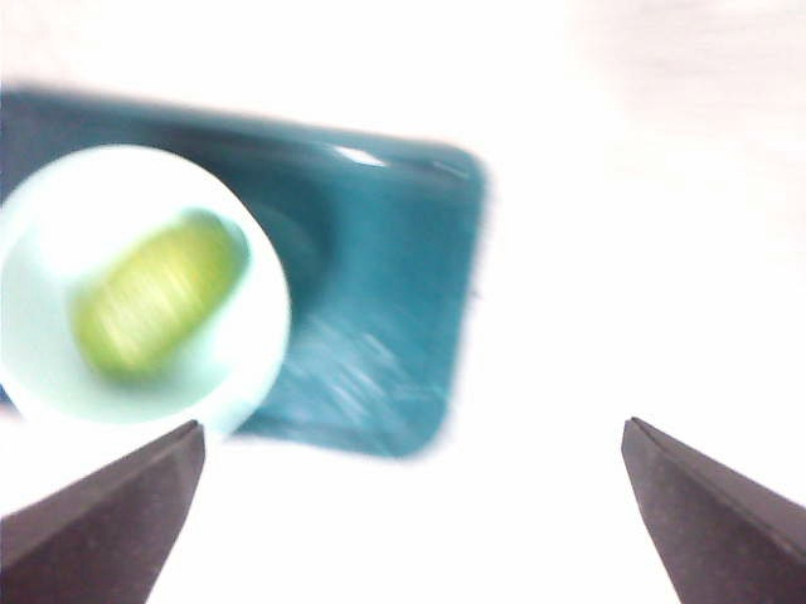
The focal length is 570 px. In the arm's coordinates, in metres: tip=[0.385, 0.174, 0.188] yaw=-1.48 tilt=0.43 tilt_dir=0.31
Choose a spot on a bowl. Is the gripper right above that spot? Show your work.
Bowl: at (51, 365)
Spot straight below the gripper: (443, 375)
Gap right in the image ≈ -0.164 m
Gap up in the image ≈ 0.006 m
Image right, in the arm's axes = (cos(yaw), sin(yaw)) = (cos(-1.48), sin(-1.48)) = (0.091, -0.996)
Image up, in the arm's axes = (-sin(yaw), cos(yaw)) = (0.996, 0.091)
Move = gap right * image right + gap up * image up = -0.164 * (0.091, -0.996) + 0.006 * (0.996, 0.091) = (-0.009, 0.164) m
New position = tip + move = (0.385, 0.174) + (-0.009, 0.164) = (0.376, 0.338) m
Distance to move = sqrt((-0.009)^2 + 0.164^2) = 0.164 m
Lined up (within 0.02 m)? 0.164 >= 0.02, so no
